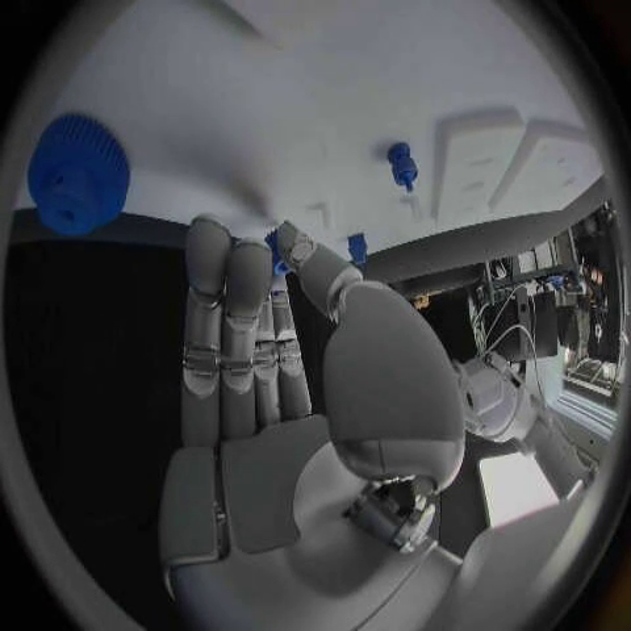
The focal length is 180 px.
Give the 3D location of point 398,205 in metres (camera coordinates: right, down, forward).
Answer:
(0.077, -0.077, 0.132)

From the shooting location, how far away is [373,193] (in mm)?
116

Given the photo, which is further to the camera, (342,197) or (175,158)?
(342,197)

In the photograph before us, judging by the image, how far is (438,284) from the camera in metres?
1.08

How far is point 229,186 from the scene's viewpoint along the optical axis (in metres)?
0.09

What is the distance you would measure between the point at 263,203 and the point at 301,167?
3.6 cm

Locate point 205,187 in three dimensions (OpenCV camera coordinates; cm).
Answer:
(-6.0, -6.0, 8.2)

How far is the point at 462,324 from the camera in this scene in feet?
6.18

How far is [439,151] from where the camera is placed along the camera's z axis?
0.07 meters

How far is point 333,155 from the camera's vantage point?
8.1cm

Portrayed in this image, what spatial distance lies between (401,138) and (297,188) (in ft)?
0.22

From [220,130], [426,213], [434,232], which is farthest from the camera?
[434,232]

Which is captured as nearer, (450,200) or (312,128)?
(312,128)

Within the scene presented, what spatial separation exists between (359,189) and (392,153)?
0.04 metres

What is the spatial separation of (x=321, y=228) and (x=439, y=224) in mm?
139

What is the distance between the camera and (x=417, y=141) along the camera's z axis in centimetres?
6.8

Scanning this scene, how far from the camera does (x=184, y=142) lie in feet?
0.17

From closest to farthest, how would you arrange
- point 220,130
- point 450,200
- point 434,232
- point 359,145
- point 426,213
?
point 220,130, point 359,145, point 450,200, point 426,213, point 434,232

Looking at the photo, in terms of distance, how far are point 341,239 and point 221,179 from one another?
139 mm

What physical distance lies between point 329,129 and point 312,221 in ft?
0.27

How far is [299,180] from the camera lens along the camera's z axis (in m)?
0.10

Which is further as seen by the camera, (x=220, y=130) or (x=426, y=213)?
(x=426, y=213)

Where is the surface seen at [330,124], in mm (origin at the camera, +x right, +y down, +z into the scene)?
(9, -70, 62)
